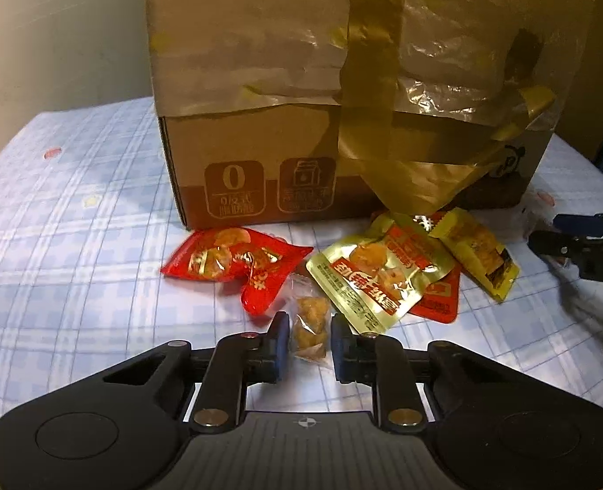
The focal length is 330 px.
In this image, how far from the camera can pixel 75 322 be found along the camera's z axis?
0.160 metres

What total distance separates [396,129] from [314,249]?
0.091 metres

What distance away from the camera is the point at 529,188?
28.6cm

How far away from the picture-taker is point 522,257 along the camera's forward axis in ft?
0.702

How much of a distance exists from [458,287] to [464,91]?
123mm

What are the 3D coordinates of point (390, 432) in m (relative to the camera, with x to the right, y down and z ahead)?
(0.017, 0.037, 0.055)

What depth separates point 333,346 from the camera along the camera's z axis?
0.378 feet

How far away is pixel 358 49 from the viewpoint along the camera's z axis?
0.143m

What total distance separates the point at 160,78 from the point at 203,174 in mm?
65

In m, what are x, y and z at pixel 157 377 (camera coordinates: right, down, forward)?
(-0.036, 0.033, 0.072)

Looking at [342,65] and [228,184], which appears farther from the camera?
[228,184]

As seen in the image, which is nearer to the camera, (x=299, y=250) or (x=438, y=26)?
(x=438, y=26)

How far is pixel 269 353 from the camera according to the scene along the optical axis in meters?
0.094

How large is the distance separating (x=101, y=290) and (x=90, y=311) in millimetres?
17

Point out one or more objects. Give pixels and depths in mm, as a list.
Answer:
- checked cloth [72, 231]: 211 mm

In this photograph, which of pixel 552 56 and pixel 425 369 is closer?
pixel 425 369

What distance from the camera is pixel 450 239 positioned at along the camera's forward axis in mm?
201

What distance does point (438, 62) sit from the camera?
0.149 m
